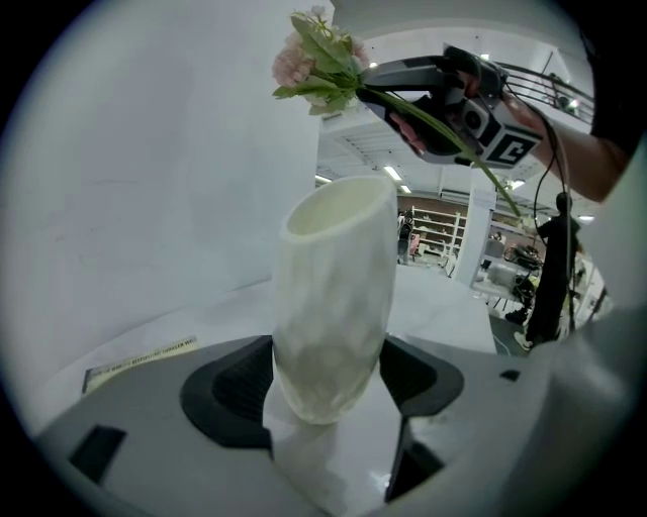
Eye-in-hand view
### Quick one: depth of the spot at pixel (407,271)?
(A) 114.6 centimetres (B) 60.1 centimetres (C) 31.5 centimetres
(B) 60.1 centimetres

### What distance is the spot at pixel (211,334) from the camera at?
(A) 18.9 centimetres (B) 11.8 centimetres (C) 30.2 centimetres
(A) 18.9 centimetres

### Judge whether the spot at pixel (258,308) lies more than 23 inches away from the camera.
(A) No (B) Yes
(A) No

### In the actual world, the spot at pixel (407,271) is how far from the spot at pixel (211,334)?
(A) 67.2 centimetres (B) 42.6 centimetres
(A) 67.2 centimetres

